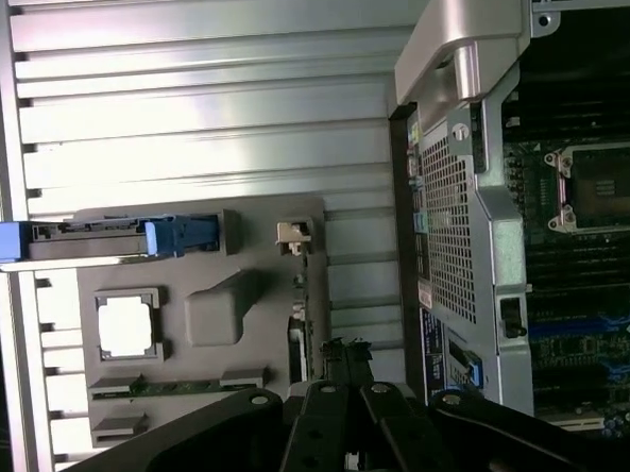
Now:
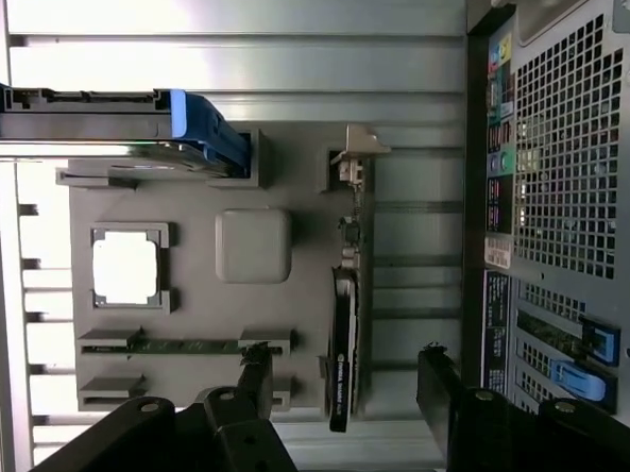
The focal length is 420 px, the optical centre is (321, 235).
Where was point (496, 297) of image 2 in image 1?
[432, 329]
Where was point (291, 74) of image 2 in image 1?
[251, 159]
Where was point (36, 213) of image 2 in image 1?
[50, 284]
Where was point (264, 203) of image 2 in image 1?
[234, 266]
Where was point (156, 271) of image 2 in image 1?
[150, 328]
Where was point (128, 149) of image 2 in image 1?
[119, 260]
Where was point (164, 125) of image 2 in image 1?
[143, 243]
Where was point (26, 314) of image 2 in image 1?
[45, 369]
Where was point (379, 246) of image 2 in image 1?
[335, 292]
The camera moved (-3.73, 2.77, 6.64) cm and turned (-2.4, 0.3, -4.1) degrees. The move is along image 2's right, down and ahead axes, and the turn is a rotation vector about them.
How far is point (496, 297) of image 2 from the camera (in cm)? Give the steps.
In image 1: (432, 329)
Lens distortion: small
With the camera's turn undone = (432, 329) rotated by (2.4, -0.3, 4.1) degrees = (422, 318)
Shift in x = 422 − 496 = -74 px
Pixels from centre = 422 − 321 = 101 px
Depth = (focal length × move right − pixels from centre × move ahead) ÷ shift = (420 × (-3.73) − 101 × 6.64) ÷ (-74) = (-1566.6 − 670.64) ÷ (-74) = -2237.24 ÷ (-74) = 30.2 cm
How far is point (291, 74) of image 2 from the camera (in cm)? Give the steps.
In image 1: (251, 159)
Lens distortion: small
With the camera's turn undone = (251, 159) rotated by (2.4, -0.3, 4.1) degrees = (254, 136)
Shift in y = 136 − 74 = 62 px
Pixels from centre = 136 − 235 = -99 px
Depth = (focal length × move down − pixels from centre × move ahead) ÷ shift = (420 × 2.77 − (-99) × 6.64) ÷ 62 = (1163.4 − (-657.36)) ÷ 62 = 1820.76 ÷ 62 = 29.4 cm
